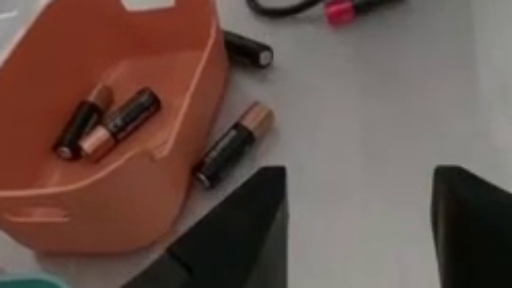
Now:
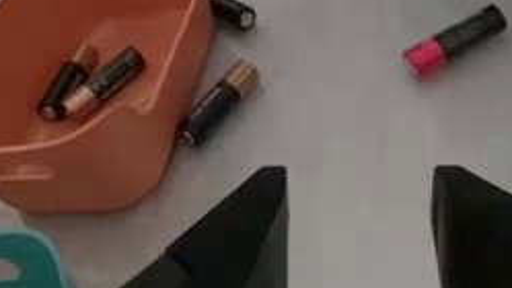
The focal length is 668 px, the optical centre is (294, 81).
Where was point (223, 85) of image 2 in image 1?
[238, 127]
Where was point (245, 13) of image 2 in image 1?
[263, 51]
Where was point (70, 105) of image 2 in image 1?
[86, 146]
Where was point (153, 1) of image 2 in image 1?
[169, 42]
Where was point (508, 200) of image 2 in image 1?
on the gripper
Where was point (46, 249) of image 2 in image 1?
out of view
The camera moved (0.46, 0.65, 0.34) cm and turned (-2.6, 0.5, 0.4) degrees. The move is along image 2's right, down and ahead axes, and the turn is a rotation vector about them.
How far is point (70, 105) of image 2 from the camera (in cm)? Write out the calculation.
Same point in image 1: (86, 146)
Lens distortion: small
Without the rotation = (86, 146) rotated by (2.6, -0.5, -0.4) degrees = (81, 117)
Disparity in y = 117 - 105 = 12 px
Pixels from centre = 117 - 81 = 36 px
Depth = (focal length * move down - pixels from centre * move ahead) / disparity = (668 * 0.65 - 36 * 0.34) / 12 = (434.2 - 12.24) / 12 = 421.96 / 12 = 35.2 cm
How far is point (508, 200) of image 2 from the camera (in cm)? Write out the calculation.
Same point in image 1: it moves with the camera, so can't triangulate
Depth ~ 8.9 cm
